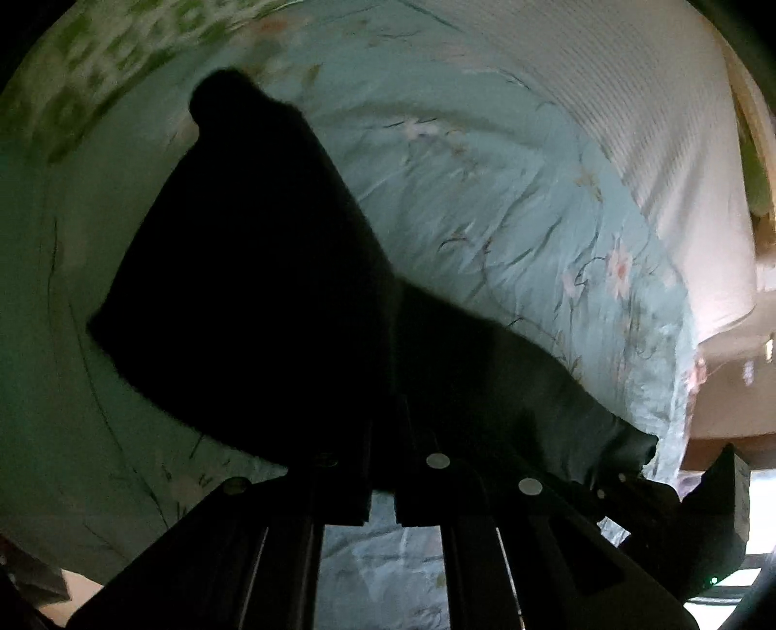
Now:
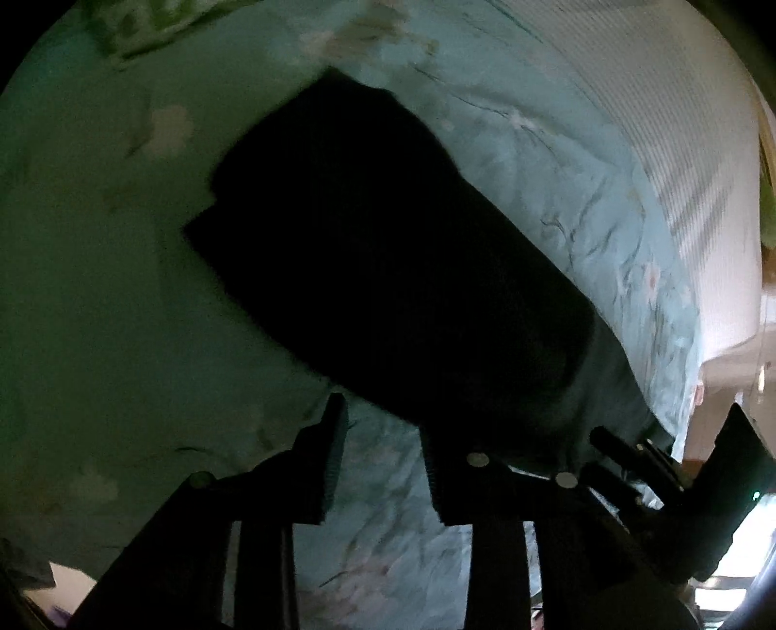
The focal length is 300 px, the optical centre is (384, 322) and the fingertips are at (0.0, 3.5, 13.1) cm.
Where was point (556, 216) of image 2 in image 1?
[460, 229]
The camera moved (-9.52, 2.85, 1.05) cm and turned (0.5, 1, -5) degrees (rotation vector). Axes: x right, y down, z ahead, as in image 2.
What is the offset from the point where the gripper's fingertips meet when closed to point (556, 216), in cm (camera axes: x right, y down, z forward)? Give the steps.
Same point in image 1: (460, 229)
Lens distortion: too large to triangulate
Depth ≈ 24.2 cm
Right of the camera ≈ 16.7 cm
Down from the camera ≈ -10.3 cm
Offset = (right, down, depth) − fingertips = (16.7, -10.3, 24.2) − (0.0, 3.5, 13.1) = (16.7, -13.8, 11.1) cm
Between the fingers? no
